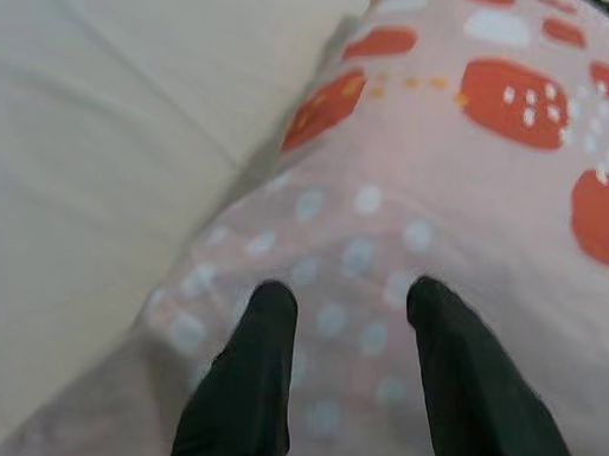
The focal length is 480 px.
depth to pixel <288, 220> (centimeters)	19.2
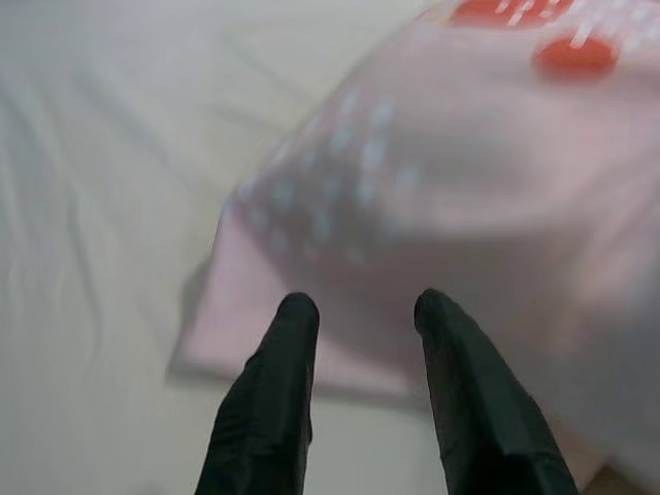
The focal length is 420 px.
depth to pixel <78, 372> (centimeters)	26.9
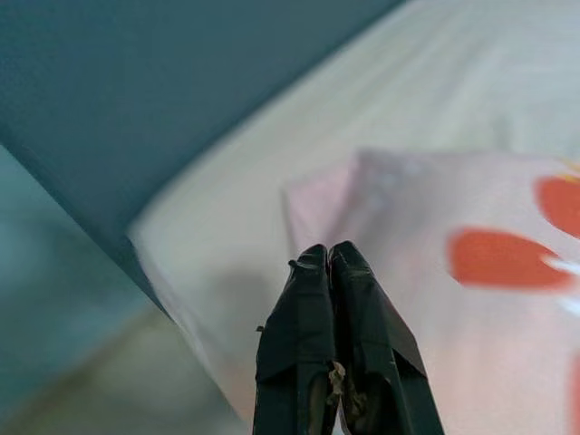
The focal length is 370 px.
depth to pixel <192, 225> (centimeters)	41.0
